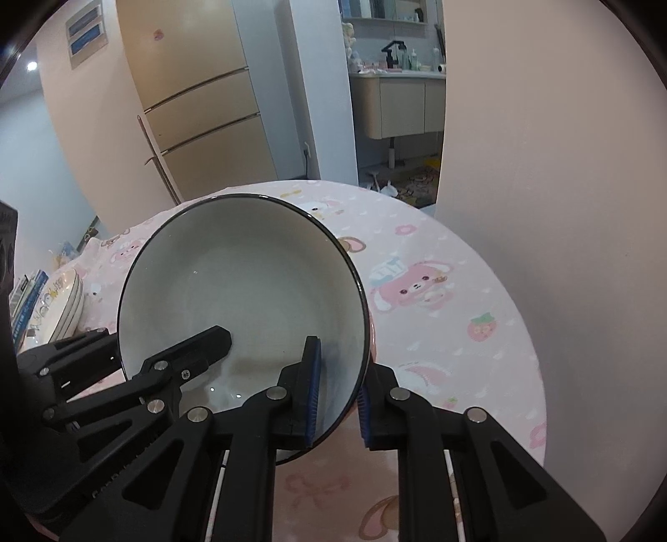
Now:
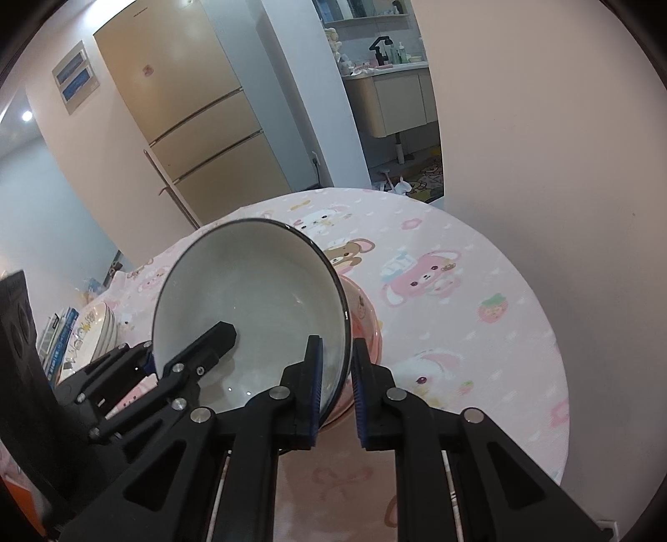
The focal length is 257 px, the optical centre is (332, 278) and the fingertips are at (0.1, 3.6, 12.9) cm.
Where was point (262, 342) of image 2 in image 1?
[249, 337]
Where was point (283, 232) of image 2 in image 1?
[287, 212]
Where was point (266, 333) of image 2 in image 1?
[253, 331]
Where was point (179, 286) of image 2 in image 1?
[154, 262]
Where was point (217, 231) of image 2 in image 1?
[207, 204]
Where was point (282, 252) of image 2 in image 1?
[280, 237]
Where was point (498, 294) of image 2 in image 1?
[487, 313]
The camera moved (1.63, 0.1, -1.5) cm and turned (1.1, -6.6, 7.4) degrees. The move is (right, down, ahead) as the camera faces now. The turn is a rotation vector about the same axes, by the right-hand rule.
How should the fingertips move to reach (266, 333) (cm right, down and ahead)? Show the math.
In image 1: (253, 331)
Lens distortion: small
With the camera's turn undone = (253, 331) rotated by (-1.1, 6.6, -7.4) degrees = (292, 342)
Disparity in x = 292 - 266 = 26 px
Pixels from centre = 292 - 332 = -40 px
Depth = (focal length · move right - pixels from centre · move ahead) / disparity = (257 · 1.63 - (-40) · (-1.5)) / 26 = (418.91 - 60) / 26 = 358.91 / 26 = 13.8 cm
Right of the camera ≈ -3.7 cm
Down from the camera ≈ 3.1 cm
Offset = (right, down, depth) - fingertips = (-3.7, 3.1, 13.8) - (0.1, 3.6, 12.9) = (-3.8, -0.5, 0.9) cm
Between the fingers? maybe
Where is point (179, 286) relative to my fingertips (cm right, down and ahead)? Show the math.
In image 1: (154, 262)
Lens distortion: too large to triangulate
Estimated depth ≈ 13.6 cm
Right of the camera ≈ -9.3 cm
Down from the camera ≈ 0.5 cm
Offset = (right, down, depth) - fingertips = (-9.3, 0.5, 13.6) - (0.1, 3.6, 12.9) = (-9.4, -3.1, 0.7) cm
Between the fingers? no
